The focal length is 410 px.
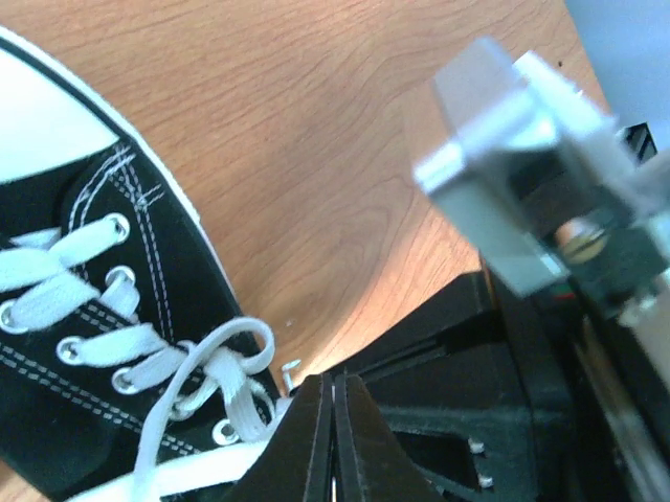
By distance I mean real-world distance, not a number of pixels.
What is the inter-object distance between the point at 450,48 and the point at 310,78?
0.138 metres

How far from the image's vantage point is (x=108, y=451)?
0.393 feet

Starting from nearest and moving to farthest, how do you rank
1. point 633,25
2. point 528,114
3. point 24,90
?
point 528,114 < point 24,90 < point 633,25

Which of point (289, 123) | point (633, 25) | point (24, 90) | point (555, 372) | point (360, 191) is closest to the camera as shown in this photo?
point (555, 372)

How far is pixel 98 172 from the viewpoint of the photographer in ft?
0.404

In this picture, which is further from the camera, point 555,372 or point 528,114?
point 555,372

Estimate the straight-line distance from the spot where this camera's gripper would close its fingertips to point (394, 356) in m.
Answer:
0.035

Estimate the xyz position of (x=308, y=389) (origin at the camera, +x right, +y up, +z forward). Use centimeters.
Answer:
(-0.5, -2.8, 8.4)

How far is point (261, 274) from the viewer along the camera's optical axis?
19.0 centimetres

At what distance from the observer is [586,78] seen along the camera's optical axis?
0.436m

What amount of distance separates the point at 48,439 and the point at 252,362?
0.059 m

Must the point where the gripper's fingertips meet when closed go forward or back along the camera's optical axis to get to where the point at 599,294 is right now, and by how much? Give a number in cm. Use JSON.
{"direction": "back", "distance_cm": 2.4}

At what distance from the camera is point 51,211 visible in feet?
0.380

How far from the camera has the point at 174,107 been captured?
0.579ft

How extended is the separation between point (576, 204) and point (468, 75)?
0.113 ft

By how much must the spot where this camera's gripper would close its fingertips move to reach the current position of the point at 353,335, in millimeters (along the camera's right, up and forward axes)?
(11, -9, 120)

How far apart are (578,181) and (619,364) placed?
0.055 meters

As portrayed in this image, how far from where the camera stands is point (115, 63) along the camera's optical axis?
0.165m

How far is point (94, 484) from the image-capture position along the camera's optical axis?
11.7 cm

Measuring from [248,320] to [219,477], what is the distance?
0.153ft

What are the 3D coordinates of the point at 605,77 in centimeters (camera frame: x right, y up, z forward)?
(33.2, 21.2, 49.0)

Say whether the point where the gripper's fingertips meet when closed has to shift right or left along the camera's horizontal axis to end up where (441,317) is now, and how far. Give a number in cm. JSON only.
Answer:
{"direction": "right", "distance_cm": 3.2}

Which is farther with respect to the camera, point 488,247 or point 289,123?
point 289,123

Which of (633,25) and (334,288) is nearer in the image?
(334,288)

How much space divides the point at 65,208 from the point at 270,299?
0.095 meters

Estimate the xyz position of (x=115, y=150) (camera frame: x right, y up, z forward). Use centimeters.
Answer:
(-6.9, 3.3, 12.9)

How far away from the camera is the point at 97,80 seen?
0.160m
